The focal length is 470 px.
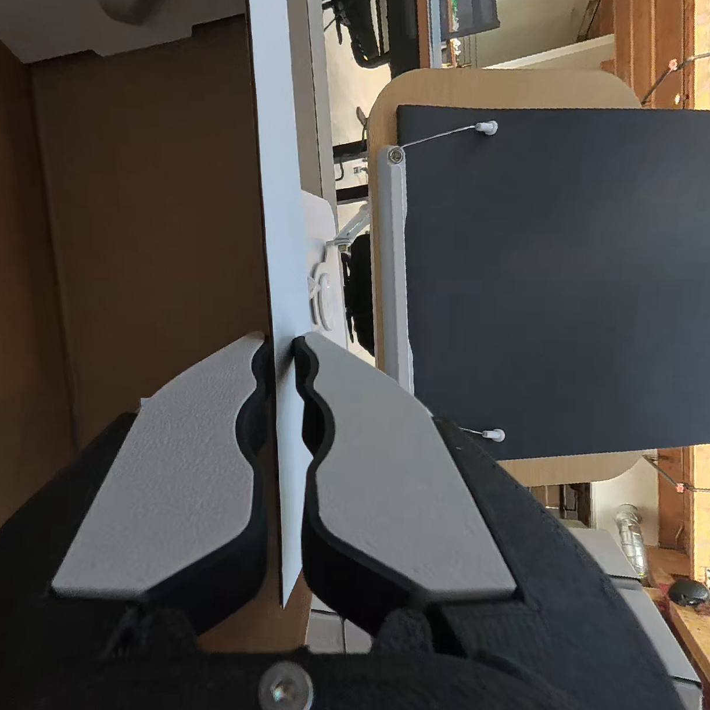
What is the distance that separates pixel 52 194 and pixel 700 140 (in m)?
0.507

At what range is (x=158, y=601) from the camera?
0.059 metres

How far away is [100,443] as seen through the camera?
81 millimetres

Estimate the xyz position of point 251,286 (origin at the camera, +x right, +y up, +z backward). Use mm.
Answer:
(-38, 24, -162)

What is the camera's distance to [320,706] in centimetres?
4.8

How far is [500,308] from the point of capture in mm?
405

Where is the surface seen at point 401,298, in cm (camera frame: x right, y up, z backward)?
(3.0, 4.1, -36.5)

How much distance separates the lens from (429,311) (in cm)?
38.7

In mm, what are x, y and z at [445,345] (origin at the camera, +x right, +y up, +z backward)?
(68, 6, -391)

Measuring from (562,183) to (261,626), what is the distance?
1.330ft

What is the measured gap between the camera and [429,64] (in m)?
1.581

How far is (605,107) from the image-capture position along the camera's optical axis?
0.429m

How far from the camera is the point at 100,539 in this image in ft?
0.210

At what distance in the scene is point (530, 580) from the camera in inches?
2.71
